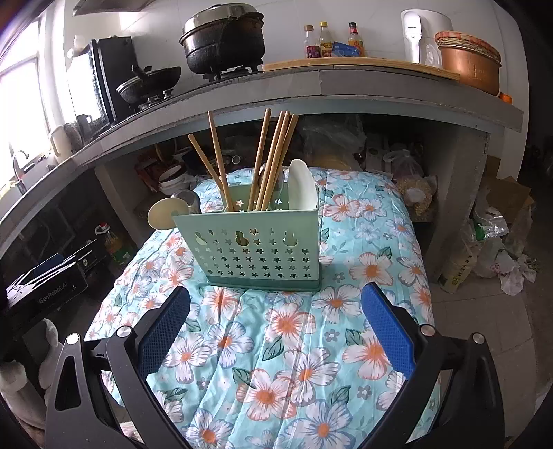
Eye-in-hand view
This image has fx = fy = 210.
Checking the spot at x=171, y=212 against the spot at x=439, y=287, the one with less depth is the spot at x=171, y=212.
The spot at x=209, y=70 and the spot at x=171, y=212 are 548 mm apart.
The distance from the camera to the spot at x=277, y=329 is 259 mm.
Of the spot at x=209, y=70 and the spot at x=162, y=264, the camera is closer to the spot at x=162, y=264.
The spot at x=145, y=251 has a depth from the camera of 425 mm.
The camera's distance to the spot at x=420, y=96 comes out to 311 mm.
